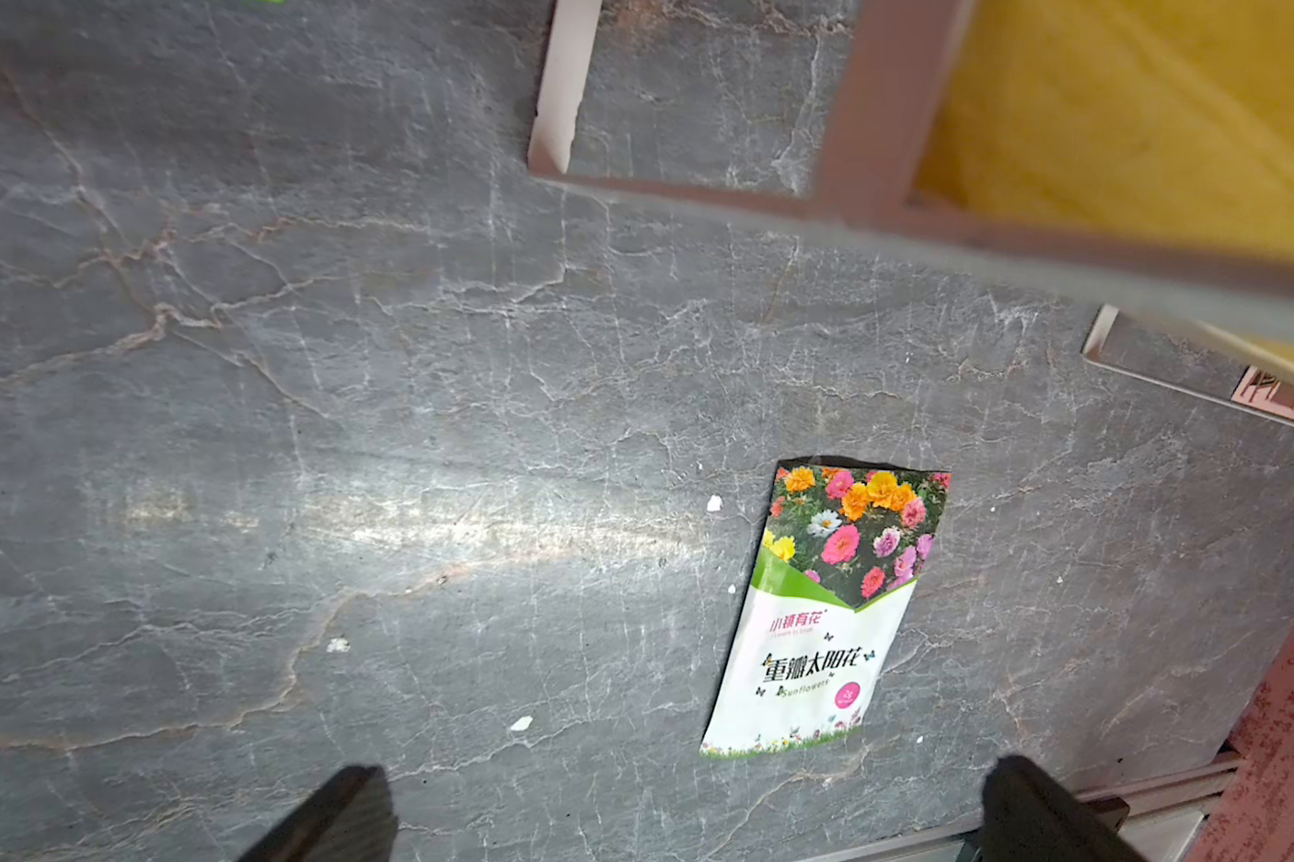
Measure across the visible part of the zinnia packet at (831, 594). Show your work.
Actual size ≈ 14.9 cm
Opposite edges: (789, 748), (867, 465)
Apparent size = sqrt((867 - 789)^2 + (748 - 465)^2) = 294 px
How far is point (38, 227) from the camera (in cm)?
14.7
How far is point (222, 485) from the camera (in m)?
0.18
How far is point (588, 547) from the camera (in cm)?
23.9
